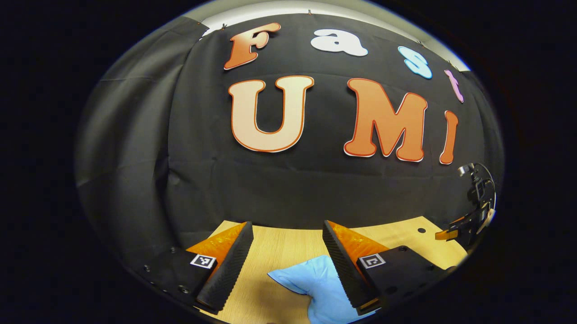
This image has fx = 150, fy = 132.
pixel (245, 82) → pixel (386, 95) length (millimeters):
542
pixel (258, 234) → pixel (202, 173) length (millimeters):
384
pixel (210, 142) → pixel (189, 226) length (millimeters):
466
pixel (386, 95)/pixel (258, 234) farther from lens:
pixel (258, 234)
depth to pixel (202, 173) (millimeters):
539
